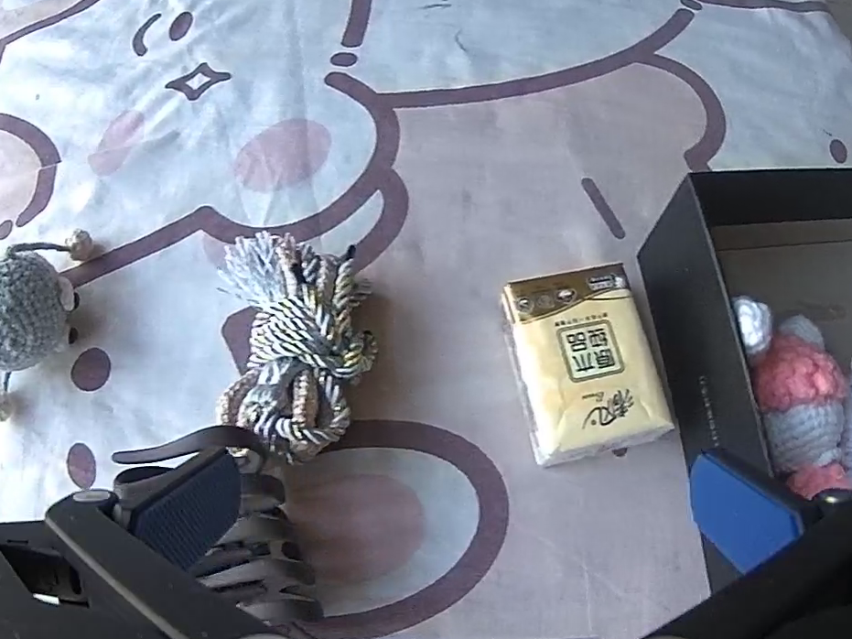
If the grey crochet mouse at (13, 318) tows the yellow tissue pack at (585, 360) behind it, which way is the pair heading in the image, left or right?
left
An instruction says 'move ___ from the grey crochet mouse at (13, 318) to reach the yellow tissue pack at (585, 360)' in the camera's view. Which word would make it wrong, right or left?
left
